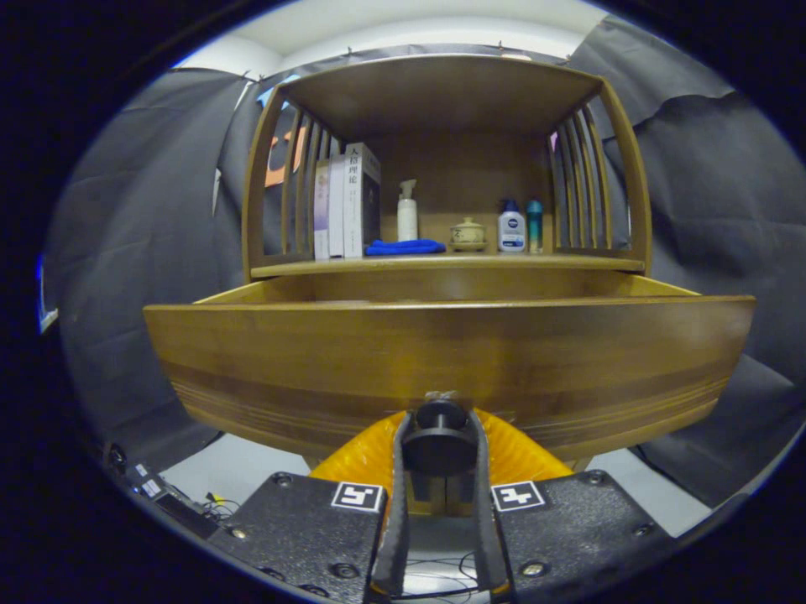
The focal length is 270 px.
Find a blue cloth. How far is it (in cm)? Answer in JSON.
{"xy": [420, 246], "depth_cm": 49.1}
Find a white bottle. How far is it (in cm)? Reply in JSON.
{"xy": [408, 206], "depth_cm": 55.8}
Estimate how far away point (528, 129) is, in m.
0.506
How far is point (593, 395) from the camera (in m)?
0.142
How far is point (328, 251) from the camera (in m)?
0.484
